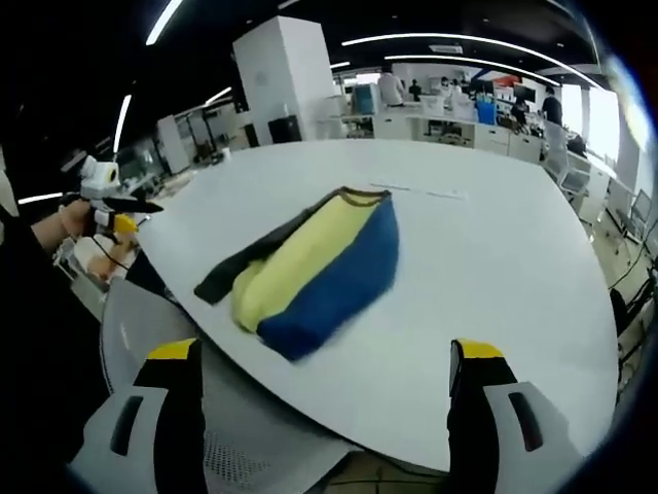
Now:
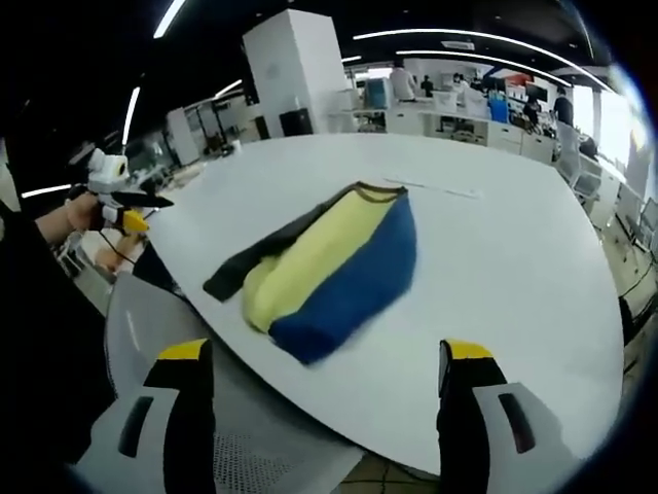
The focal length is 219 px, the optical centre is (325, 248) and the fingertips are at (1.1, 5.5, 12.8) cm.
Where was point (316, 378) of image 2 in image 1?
[302, 374]
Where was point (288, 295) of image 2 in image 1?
[274, 296]
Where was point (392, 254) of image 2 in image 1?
[375, 255]
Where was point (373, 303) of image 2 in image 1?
[356, 301]
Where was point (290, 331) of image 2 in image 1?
[277, 330]
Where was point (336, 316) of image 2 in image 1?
[320, 315]
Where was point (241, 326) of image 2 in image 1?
[230, 327]
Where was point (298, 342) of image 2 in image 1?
[285, 340]
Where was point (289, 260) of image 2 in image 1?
[274, 264]
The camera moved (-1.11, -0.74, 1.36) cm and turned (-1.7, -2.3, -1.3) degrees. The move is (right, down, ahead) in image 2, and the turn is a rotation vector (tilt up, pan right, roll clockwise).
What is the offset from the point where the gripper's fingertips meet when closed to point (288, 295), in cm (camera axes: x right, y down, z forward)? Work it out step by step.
In image 1: (274, 296)
Lens distortion: small
Without the rotation = (274, 296) rotated by (1.7, 2.3, 1.3) degrees = (282, 288)
Parallax in y = 288 − 295 = -7 px, too small to triangulate
Estimated depth ≈ 32.6 cm
Right of the camera ≈ -5.6 cm
Down from the camera ≈ 7.3 cm
Offset = (right, down, depth) − fingertips = (-5.6, 7.3, 32.6) − (1.1, 5.5, 12.8) = (-6.7, 1.8, 19.8) cm
Would the fingertips close on that exact spot? no
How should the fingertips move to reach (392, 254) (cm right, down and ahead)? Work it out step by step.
In image 1: (375, 255)
Lens distortion: small
Without the rotation = (375, 255) rotated by (1.7, 2.3, 1.3) degrees = (384, 250)
Parallax in x = 384 − 392 = -8 px, too small to triangulate
Estimated depth ≈ 34.2 cm
Right of the camera ≈ 10.9 cm
Down from the camera ≈ 1.1 cm
Offset = (right, down, depth) − fingertips = (10.9, 1.1, 34.2) − (1.1, 5.5, 12.8) = (9.8, -4.4, 21.4) cm
Would the fingertips close on that exact spot? no
